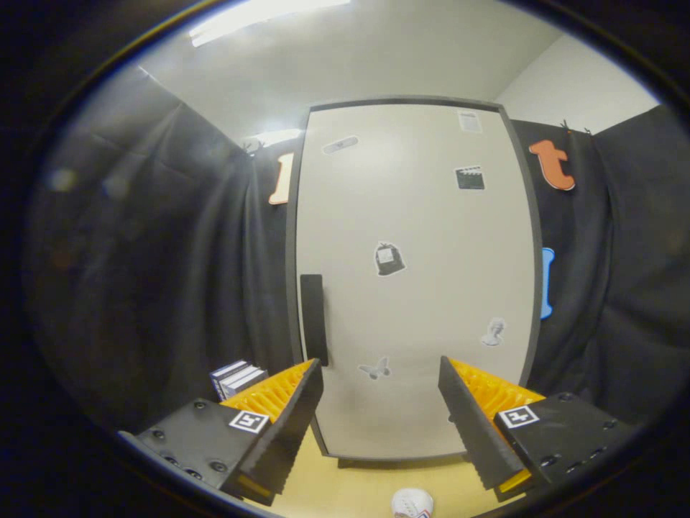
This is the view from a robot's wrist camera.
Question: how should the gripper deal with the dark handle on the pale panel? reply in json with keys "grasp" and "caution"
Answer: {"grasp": "line the fingers up on either side of the upright bar and close gently around it", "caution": "pull slowly at first, since it isn't clear which way the panel moves"}

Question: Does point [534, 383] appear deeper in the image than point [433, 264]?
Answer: yes

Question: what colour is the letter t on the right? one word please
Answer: orange

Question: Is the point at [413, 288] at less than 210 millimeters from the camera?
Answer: no

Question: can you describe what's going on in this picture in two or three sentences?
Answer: a gripper with two black and yellow fingers is facing a pale, dark-framed panel that looks like a cabinet door, with grey stickers on it and a dark handle on the left. black curtains hang on both sides, with colourful letter shapes on them. below the panel there's a light wooden surface with a small white object on it.

